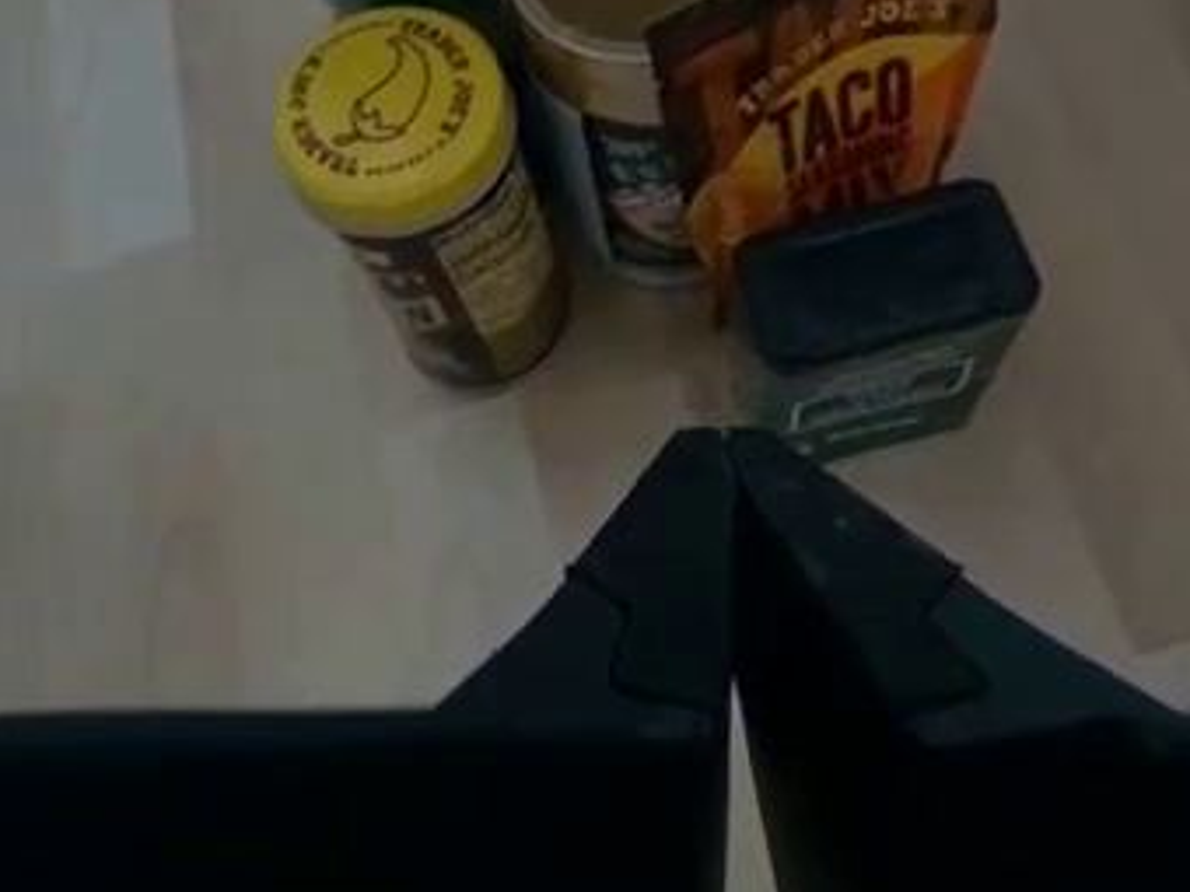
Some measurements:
[request] Is the strip of image to the left of the yellow-lidded jar wider than the strip to its right?
Options: yes | no
[reply] no
[request] If I exchange the positions of the taco packet at (824, 54) and the yellow-lidded jar, which way does the yellow-lidded jar travel in this photo, right or left?
Options: right | left
[reply] right
